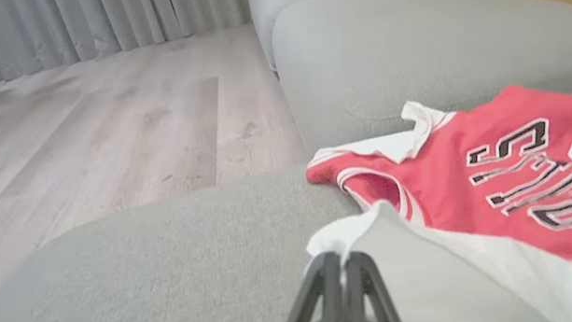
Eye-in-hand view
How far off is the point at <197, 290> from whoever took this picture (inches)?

11.7 inches.

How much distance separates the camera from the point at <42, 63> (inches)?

137.7 inches.

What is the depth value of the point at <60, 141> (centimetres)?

196.3 centimetres.

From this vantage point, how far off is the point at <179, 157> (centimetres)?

153.1 centimetres.

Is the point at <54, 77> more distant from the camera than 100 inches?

Yes.

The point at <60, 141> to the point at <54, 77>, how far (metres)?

1.459 metres.

